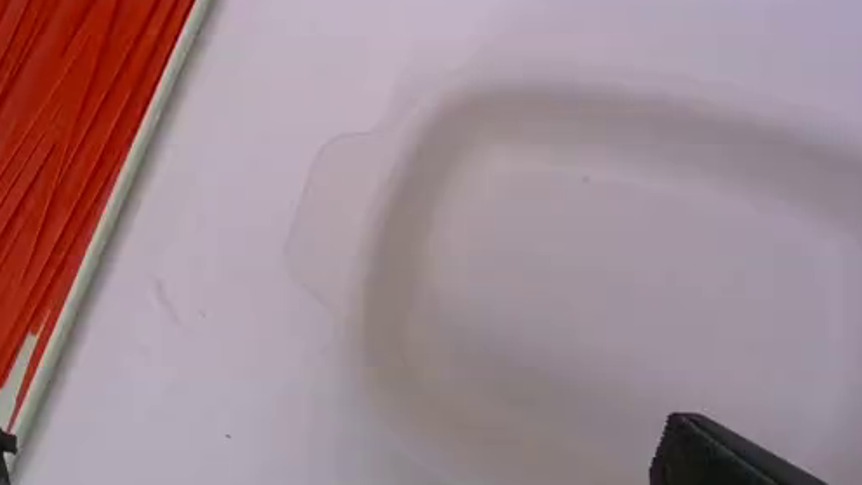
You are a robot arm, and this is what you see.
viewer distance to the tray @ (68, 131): 29.5 centimetres.
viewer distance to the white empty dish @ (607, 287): 25.1 centimetres.
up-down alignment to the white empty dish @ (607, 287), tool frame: Down: 6.3 centimetres.
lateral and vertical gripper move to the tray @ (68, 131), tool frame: Left: 11.5 centimetres and down: 2.6 centimetres.
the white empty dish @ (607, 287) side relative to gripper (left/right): Right.
